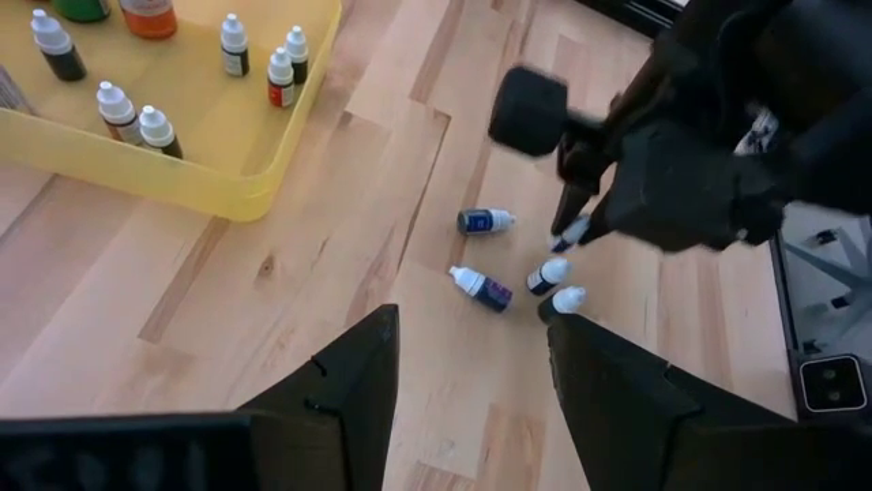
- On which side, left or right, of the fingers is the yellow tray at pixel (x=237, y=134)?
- Left
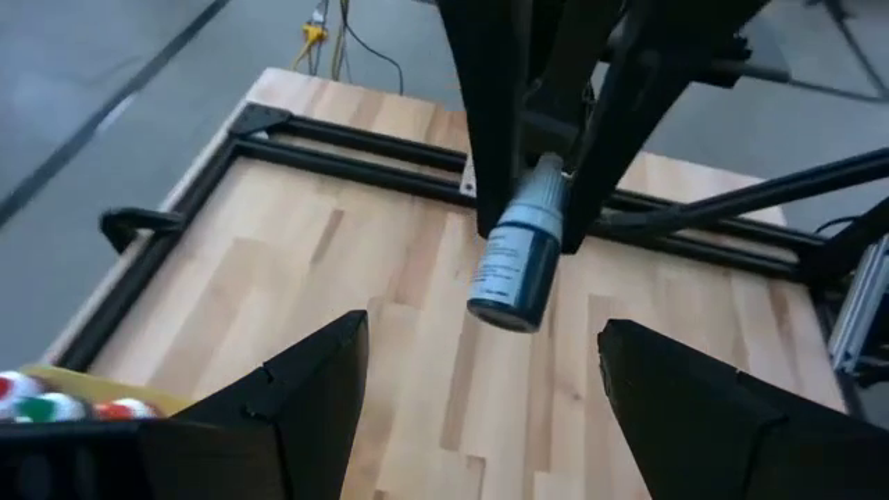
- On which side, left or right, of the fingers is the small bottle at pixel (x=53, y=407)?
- Left
